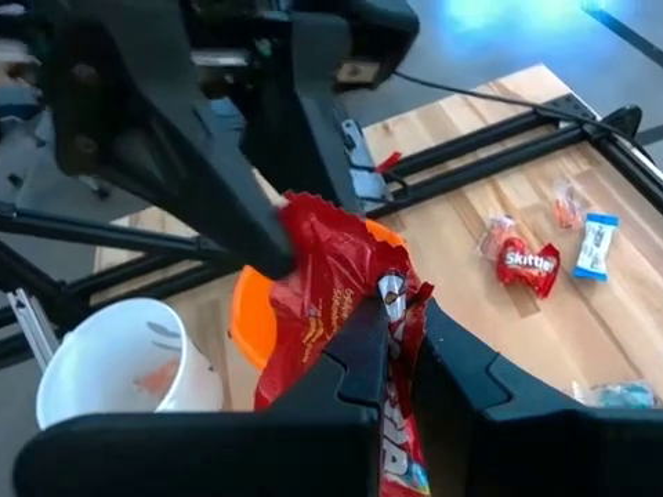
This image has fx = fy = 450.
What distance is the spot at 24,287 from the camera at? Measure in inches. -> Around 21.3 inches
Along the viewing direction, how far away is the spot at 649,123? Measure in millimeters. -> Around 1612 millimeters
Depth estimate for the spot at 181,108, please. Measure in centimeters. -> Around 11.9 centimeters
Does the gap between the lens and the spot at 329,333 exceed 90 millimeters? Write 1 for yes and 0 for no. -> 1
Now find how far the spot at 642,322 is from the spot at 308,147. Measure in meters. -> Around 0.443 meters
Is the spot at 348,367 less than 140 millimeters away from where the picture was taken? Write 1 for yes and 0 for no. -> 1
